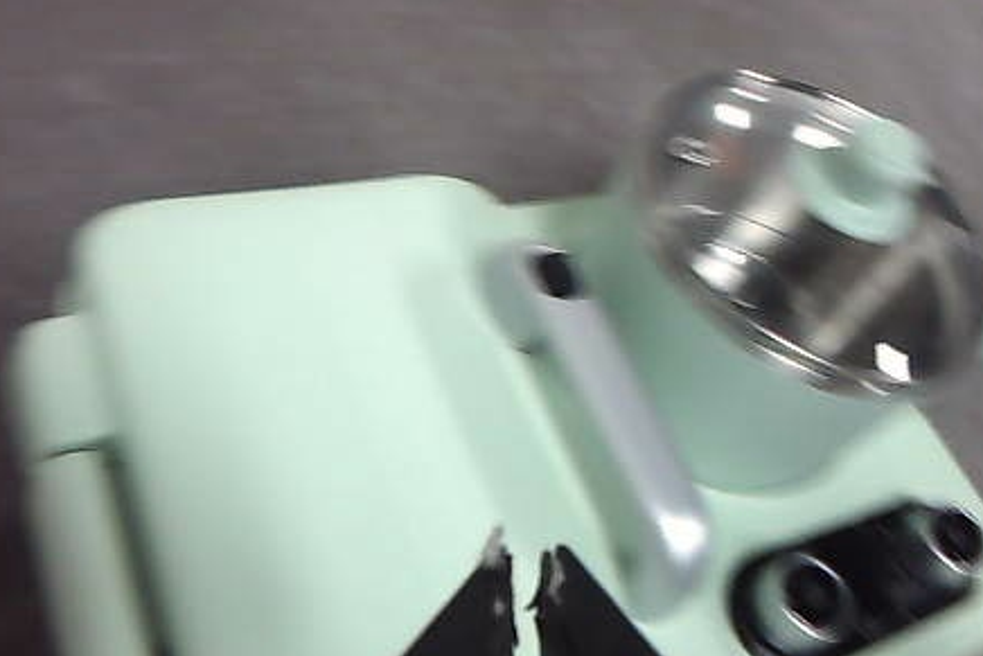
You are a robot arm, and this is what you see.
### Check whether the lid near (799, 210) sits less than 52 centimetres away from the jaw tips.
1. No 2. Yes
2. Yes

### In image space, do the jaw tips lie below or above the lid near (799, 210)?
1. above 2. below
2. below

